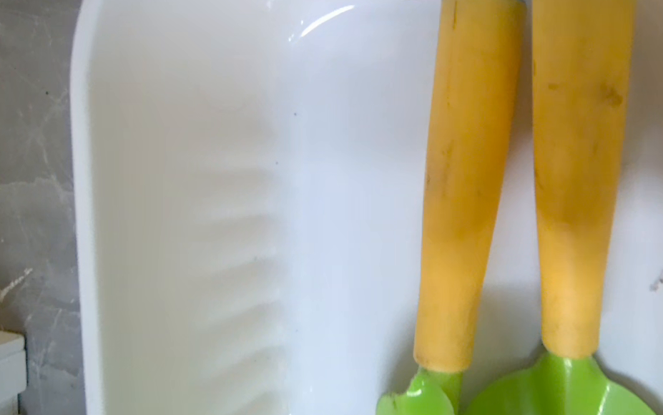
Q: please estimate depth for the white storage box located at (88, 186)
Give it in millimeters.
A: 141
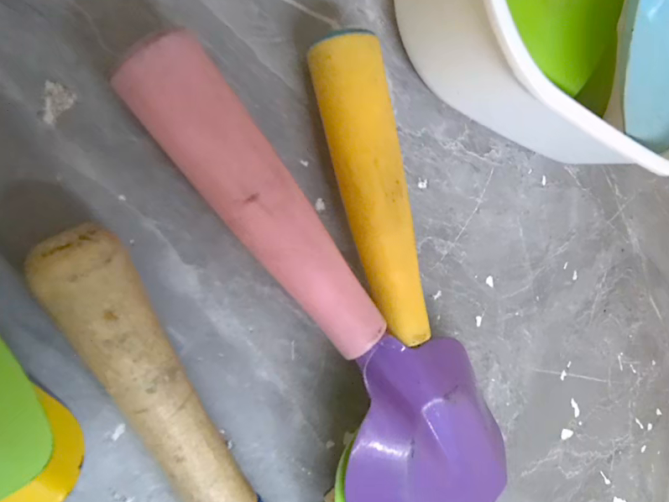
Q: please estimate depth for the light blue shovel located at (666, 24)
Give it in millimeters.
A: 229
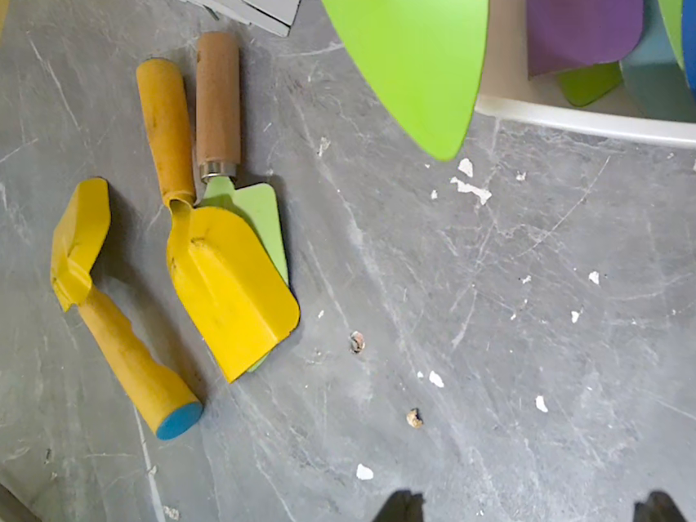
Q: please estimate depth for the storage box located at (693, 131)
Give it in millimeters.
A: 135
